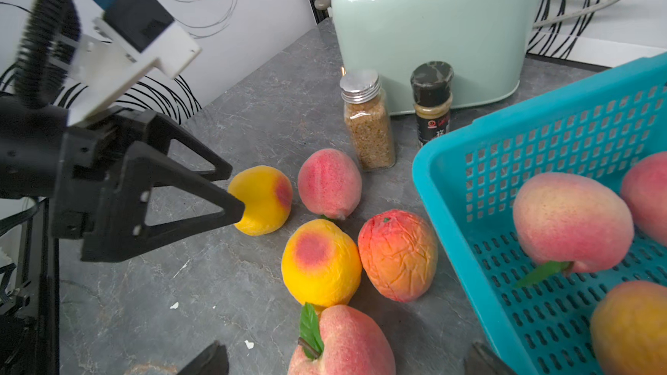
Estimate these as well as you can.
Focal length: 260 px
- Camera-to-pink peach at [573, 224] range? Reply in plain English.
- 17.6 centimeters or so.
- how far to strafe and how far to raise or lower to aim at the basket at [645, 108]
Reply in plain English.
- You'd go 24.5 centimeters right and 4.5 centimeters up.
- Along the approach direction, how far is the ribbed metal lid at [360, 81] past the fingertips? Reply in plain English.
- Approx. 21.7 centimeters.
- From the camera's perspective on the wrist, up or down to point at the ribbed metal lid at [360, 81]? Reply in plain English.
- The answer is up.
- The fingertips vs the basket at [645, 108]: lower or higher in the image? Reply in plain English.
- The fingertips are lower in the image.
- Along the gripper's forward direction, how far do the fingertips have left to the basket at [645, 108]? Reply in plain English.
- 15.3 centimeters from the fingertips.
